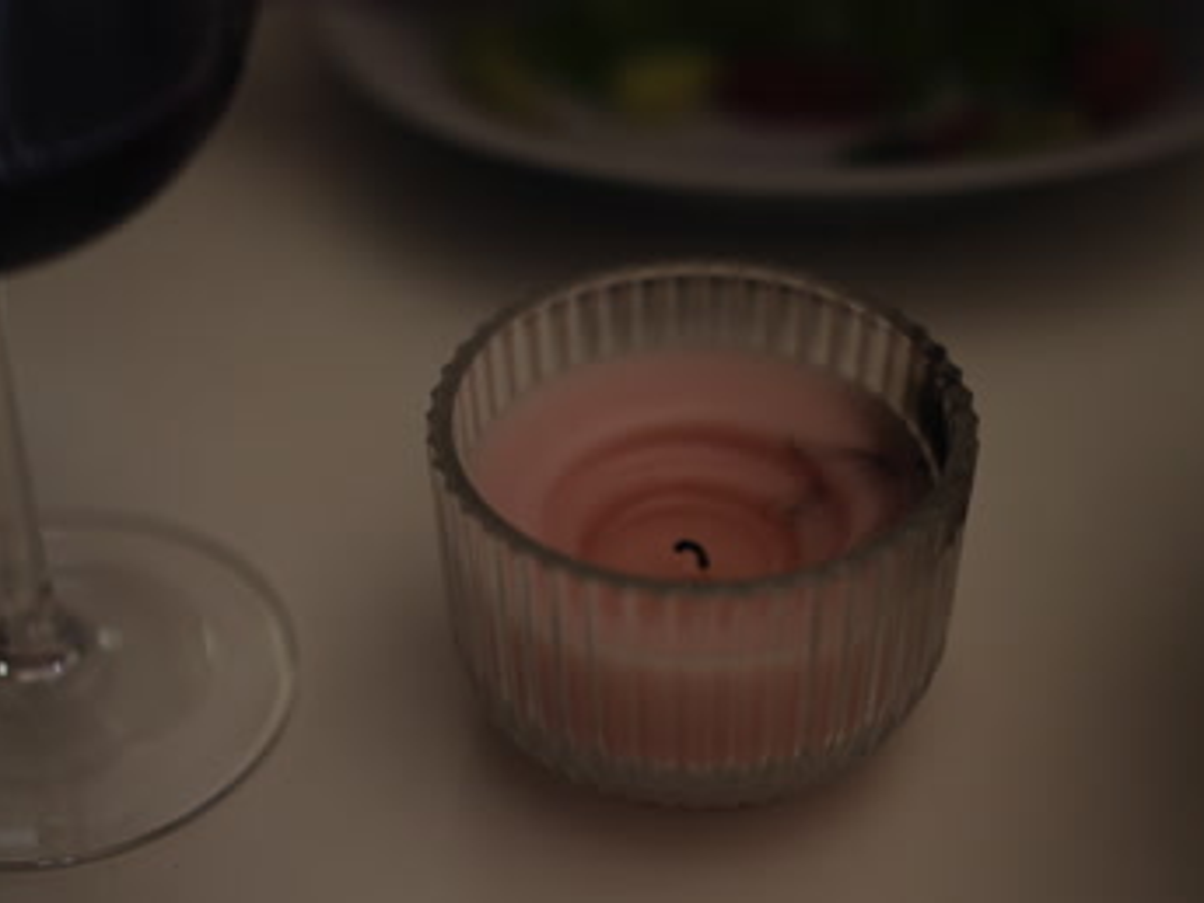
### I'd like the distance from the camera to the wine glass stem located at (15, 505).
approximately 18.8 inches

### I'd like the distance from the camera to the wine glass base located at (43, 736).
approximately 18.7 inches

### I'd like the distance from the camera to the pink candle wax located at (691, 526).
approximately 17.9 inches

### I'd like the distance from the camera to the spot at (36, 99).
approximately 16.3 inches

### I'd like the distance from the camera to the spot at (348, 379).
approximately 21.0 inches

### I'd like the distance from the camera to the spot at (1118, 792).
approximately 18.1 inches

